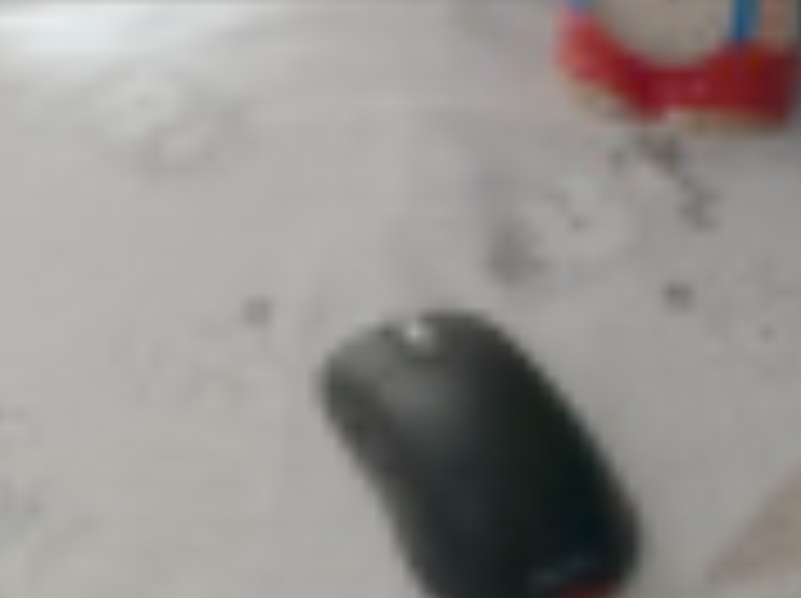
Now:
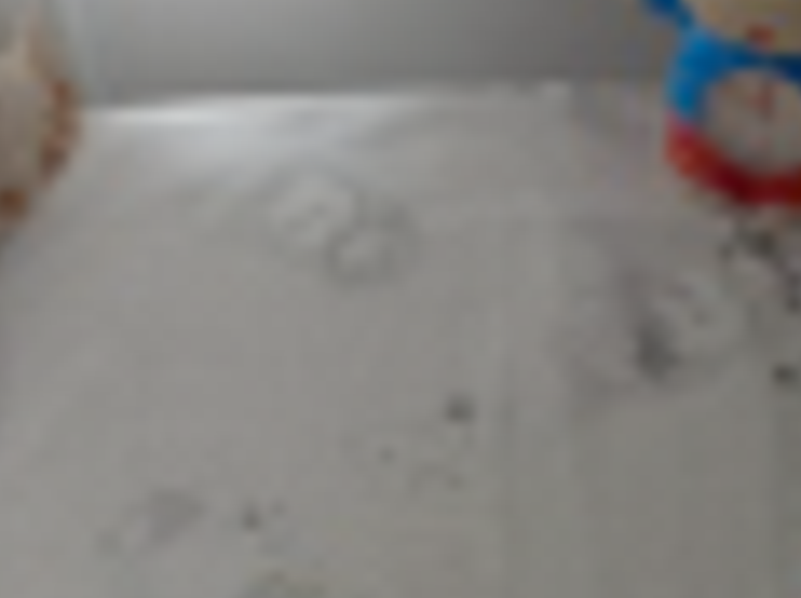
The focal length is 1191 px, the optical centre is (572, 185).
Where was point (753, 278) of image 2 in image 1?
[648, 187]
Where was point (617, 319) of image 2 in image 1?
[473, 223]
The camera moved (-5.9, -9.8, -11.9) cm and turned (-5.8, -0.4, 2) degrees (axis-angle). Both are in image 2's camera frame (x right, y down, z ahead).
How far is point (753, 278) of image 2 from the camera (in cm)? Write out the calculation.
Match in image 1: (648, 187)
Lens distortion: small
Corrected for the turn = (648, 187) rotated by (5.8, 0.4, -2) degrees = (655, 63)
Parallax in y = 63 - 278 = -215 px
Pixels from centre = 63 - 185 = -122 px
Depth = (focal length * move down - pixels from centre * move ahead) / parallax = (1191 * (-9.8) - (-122) * (-11.9)) / (-215) = (-11671.8 - 1451.8) / (-215) = -13123.6 / (-215) = 61.0 cm
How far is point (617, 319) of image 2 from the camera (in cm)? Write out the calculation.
Match in image 1: (473, 223)
Lens distortion: small
Corrected for the turn = (473, 223) rotated by (5.8, 0.4, -2) degrees = (480, 106)
Parallax in y = 106 - 319 = -213 px
Pixels from centre = 106 - 185 = -79 px
Depth = (focal length * move down - pixels from centre * move ahead) / parallax = (1191 * (-9.8) - (-79) * (-11.9)) / (-213) = (-11671.8 - 940.1) / (-213) = -12611.9 / (-213) = 59.2 cm
